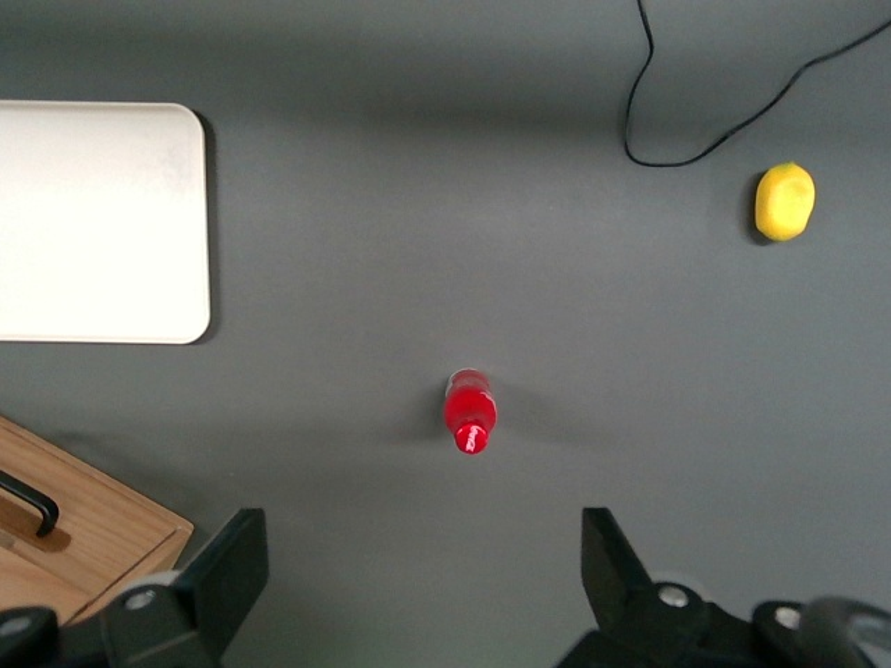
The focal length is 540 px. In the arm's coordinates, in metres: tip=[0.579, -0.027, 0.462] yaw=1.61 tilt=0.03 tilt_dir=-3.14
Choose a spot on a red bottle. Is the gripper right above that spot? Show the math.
Red bottle: pixel (468, 412)
Going straight down, the gripper lands at: (446, 339)
Gap right in the picture ≈ 0.020 m
Gap up in the picture ≈ -0.048 m
Picture right, in the arm's axes = (cos(yaw), sin(yaw)) = (cos(1.61), sin(1.61)) = (-0.039, 0.999)
Picture up, in the arm's axes = (-sin(yaw), cos(yaw)) = (-0.999, -0.039)
Move = gap right · picture right + gap up · picture up = 0.020 · (-0.039, 0.999) + (-0.048) · (-0.999, -0.039) = (0.047, 0.022) m
New position = tip + move = (0.579, -0.027) + (0.047, 0.022) = (0.626, -0.005) m
Distance to move = √(0.047² + 0.022²) = 0.052 m
Lined up (within 0.02 m)? 0.052 ≥ 0.02, so no
